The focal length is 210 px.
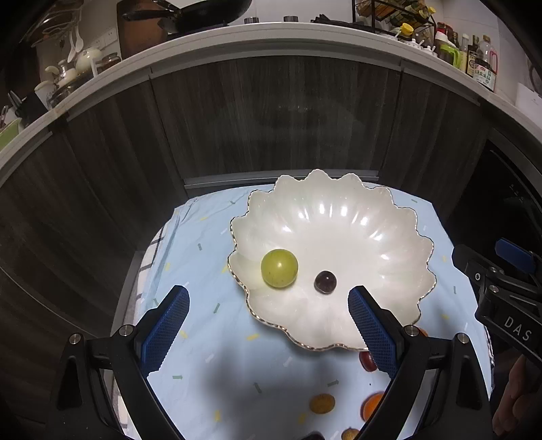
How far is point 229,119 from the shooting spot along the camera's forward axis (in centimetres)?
43.1

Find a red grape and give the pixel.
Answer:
[367, 360]

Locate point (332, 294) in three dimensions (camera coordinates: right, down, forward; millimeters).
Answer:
(87, 87, 262)

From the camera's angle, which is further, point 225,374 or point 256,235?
point 256,235

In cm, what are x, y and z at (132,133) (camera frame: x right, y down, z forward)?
(-35.9, -25.6, 42.3)

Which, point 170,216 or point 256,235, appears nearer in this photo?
point 256,235

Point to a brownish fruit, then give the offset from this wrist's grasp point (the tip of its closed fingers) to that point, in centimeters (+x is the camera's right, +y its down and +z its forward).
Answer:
[322,403], offset (5.8, 15.1, 2.9)

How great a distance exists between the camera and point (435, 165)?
490 millimetres

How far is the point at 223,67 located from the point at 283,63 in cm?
12.6

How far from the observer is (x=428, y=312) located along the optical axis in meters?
0.22

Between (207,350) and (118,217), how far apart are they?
69.7 centimetres

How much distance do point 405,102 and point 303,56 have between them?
11.03 inches

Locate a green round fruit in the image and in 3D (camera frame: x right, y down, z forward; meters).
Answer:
[279,268], at (0.014, 0.047, 0.249)

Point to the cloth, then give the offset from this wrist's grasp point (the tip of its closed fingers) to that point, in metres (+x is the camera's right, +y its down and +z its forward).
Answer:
(210, 270), offset (-0.087, 0.026, 0.169)

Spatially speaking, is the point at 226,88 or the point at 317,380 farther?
the point at 226,88

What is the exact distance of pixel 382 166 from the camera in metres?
0.52

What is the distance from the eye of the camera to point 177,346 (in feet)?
0.73

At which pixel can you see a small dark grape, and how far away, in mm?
[325,281], 252 mm

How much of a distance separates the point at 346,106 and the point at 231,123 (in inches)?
10.80

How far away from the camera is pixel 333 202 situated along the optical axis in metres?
0.34

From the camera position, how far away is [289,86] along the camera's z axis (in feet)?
1.22

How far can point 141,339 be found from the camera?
0.06 m

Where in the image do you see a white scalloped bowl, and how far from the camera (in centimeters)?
[355,230], 32.8 centimeters
